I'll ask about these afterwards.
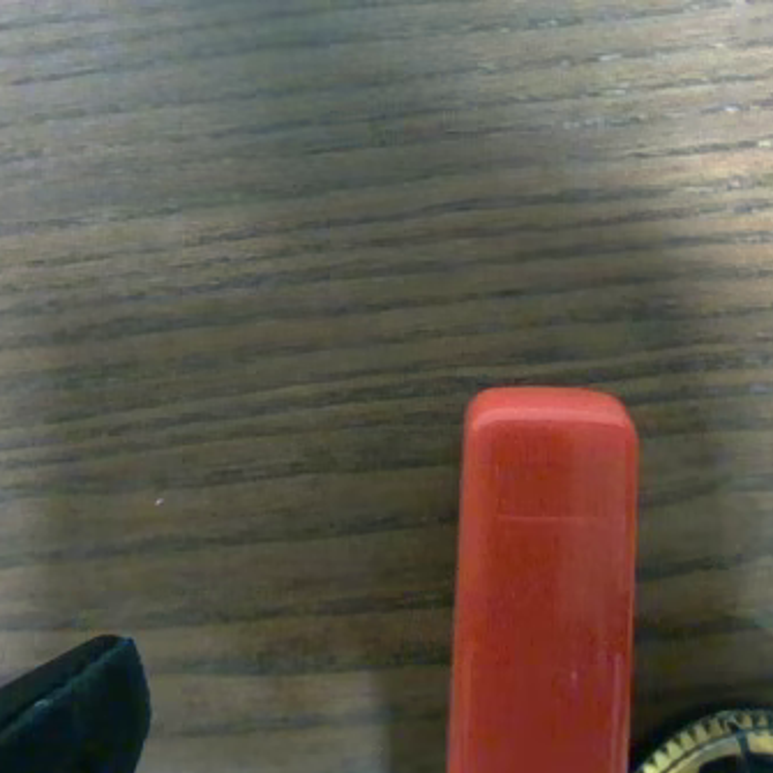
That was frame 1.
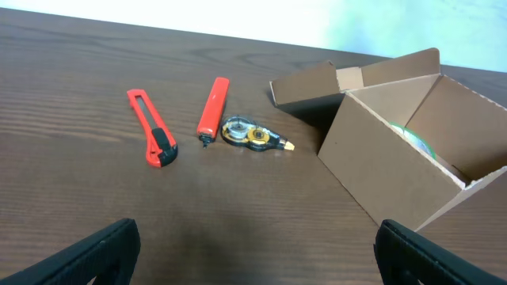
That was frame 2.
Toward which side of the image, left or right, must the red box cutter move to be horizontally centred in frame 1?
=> left
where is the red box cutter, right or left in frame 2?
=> left
